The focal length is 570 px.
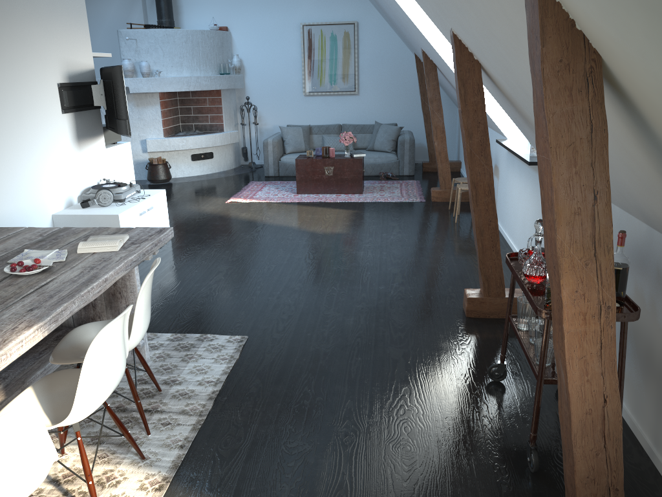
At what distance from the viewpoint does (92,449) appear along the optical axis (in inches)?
104

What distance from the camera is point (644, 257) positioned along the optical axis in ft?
8.47

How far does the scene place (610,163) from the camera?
2290mm

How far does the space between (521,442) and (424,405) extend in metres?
0.51

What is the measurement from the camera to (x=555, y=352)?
1841 mm

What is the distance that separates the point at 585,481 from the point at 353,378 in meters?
1.54

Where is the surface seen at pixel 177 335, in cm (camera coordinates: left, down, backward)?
(100, 57, -375)

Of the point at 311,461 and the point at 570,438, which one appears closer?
the point at 570,438

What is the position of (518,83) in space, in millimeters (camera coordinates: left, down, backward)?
(-920, -809, -2819)

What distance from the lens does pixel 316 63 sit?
9940mm

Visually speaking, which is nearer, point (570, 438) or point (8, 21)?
point (570, 438)

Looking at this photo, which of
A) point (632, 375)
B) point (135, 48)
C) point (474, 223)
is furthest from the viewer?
point (135, 48)

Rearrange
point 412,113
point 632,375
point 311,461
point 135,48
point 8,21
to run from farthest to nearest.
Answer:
point 412,113 > point 135,48 > point 8,21 > point 632,375 > point 311,461

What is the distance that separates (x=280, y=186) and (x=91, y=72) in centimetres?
345

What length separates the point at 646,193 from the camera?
83.4 inches

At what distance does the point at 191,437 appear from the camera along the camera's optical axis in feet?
8.89

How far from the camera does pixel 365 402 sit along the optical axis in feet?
9.71

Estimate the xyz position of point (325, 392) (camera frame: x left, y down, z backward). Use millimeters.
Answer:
(29, 769, -3065)

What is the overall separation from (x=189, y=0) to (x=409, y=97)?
163 inches

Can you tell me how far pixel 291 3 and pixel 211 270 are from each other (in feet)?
21.1

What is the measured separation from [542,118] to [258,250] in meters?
4.16

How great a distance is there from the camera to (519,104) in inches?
129

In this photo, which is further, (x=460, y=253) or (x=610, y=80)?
(x=460, y=253)
